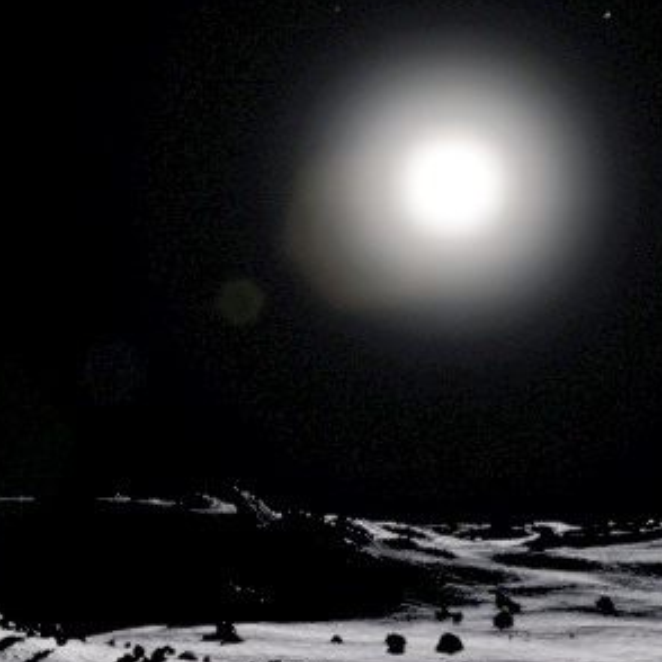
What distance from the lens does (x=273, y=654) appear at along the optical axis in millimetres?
47974

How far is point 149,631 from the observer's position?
63621mm

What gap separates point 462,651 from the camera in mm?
56074

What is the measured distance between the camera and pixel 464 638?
66.9 m

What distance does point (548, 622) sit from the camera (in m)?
77.8

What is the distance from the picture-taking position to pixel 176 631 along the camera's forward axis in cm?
6251

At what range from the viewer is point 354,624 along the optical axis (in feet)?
267
